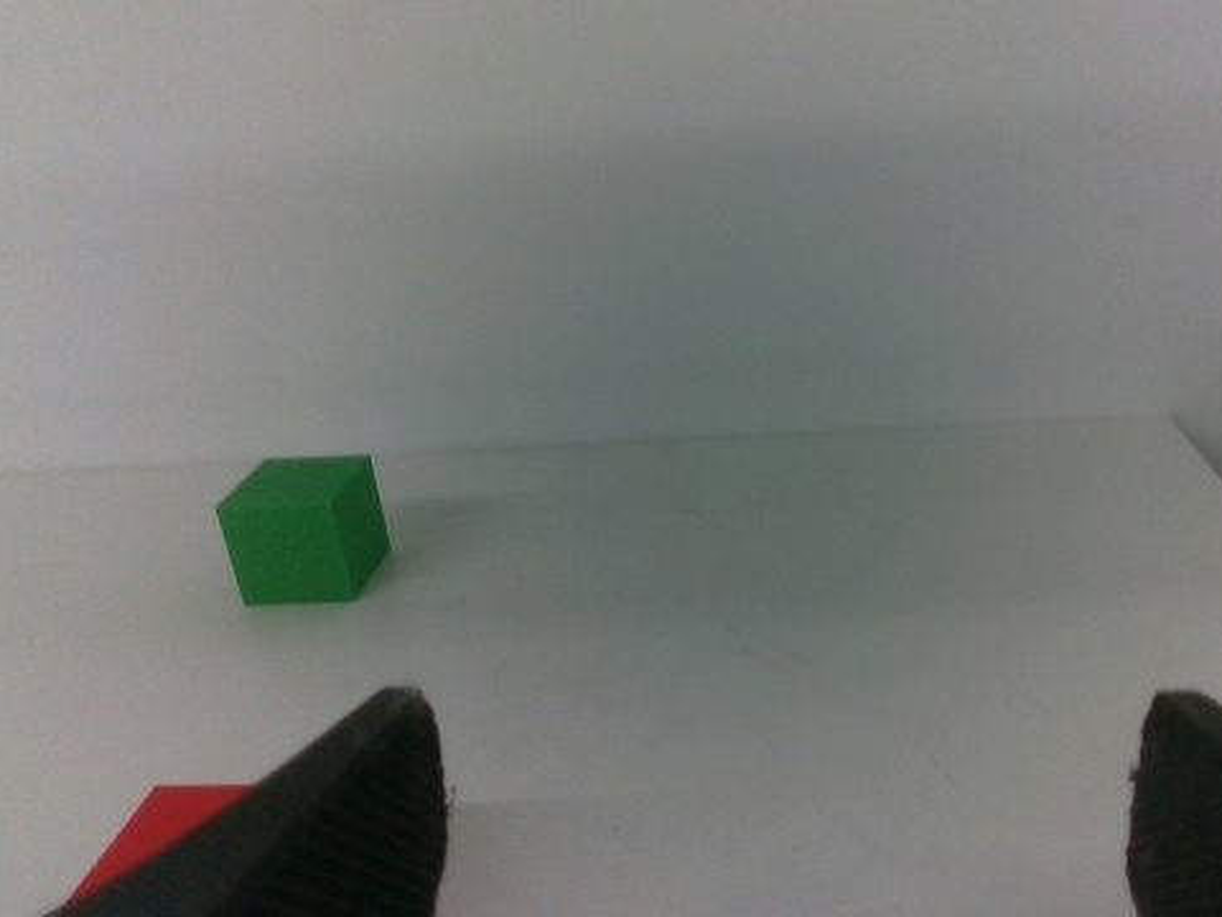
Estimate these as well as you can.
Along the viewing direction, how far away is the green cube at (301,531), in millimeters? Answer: About 508 mm
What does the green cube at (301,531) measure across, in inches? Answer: About 2.9 in
